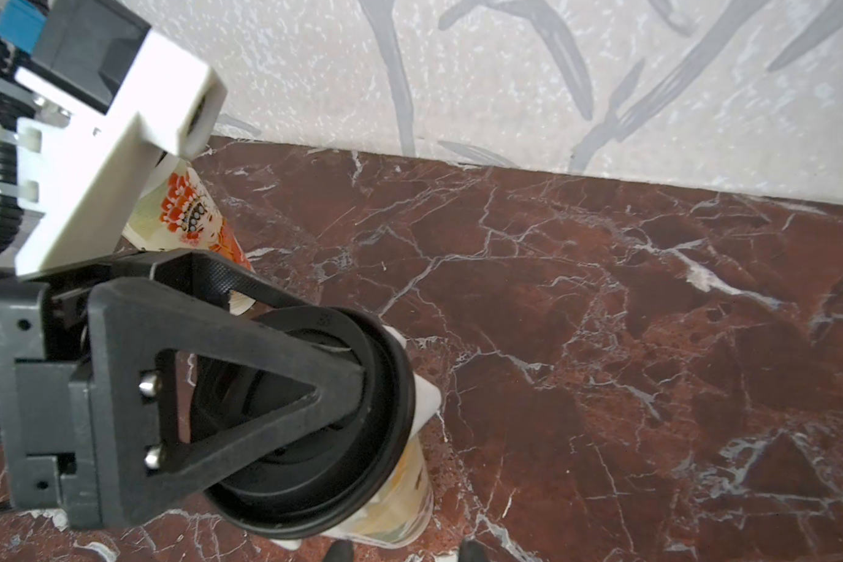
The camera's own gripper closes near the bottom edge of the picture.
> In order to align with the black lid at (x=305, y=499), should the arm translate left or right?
left
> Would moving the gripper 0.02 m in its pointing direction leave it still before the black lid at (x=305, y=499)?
yes
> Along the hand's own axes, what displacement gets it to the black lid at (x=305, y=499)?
left 0.034 m, down 0.026 m, forward 0.039 m
